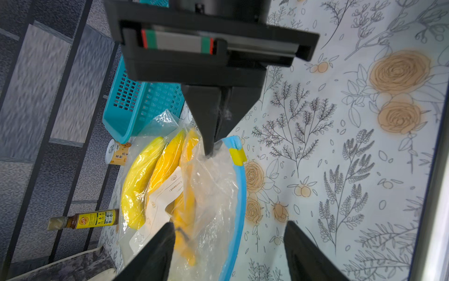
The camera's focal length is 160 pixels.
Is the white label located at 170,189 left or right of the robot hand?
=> left
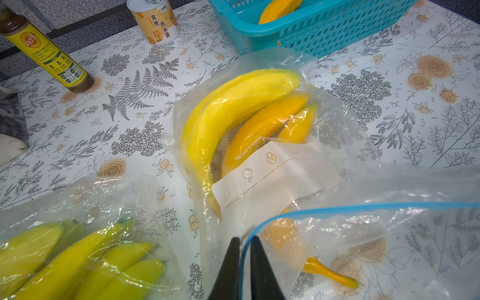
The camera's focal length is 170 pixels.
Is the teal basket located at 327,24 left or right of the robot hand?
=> right
